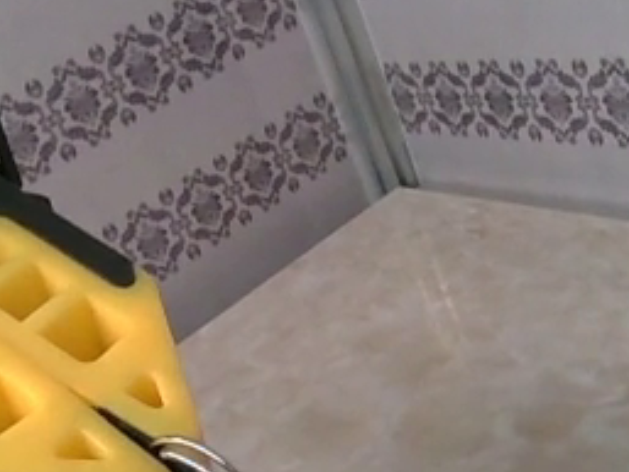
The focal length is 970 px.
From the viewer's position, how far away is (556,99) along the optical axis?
76.1 centimetres

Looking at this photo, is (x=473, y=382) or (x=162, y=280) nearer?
(x=473, y=382)

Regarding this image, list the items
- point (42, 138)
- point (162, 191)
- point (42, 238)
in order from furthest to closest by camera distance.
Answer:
point (162, 191), point (42, 138), point (42, 238)

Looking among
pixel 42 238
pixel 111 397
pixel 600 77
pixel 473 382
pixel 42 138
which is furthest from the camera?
pixel 42 138

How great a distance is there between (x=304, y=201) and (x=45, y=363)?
0.794m

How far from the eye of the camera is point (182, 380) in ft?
0.439

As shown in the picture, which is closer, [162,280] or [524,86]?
[524,86]

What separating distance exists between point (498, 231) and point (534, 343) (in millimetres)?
166

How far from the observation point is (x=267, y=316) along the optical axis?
78.6 cm

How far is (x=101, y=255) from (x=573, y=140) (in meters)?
0.664

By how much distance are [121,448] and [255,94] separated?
77.0 cm

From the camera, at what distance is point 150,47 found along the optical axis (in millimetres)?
813

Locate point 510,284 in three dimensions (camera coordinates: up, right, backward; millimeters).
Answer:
(-36, 138, -692)

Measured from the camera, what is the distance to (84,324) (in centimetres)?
14.1

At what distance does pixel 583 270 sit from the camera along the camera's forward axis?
676mm

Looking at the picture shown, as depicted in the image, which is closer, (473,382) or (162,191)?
(473,382)

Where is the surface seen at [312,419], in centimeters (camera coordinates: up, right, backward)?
(-12.2, -0.2, -63.4)

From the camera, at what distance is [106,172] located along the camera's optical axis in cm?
80.5

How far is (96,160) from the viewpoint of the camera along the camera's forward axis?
2.617ft

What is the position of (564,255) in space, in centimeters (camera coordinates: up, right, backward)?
(-1.5, 17.8, -70.2)

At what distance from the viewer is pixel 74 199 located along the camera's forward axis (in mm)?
790

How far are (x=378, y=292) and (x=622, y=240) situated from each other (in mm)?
184

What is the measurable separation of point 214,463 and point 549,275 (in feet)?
1.928
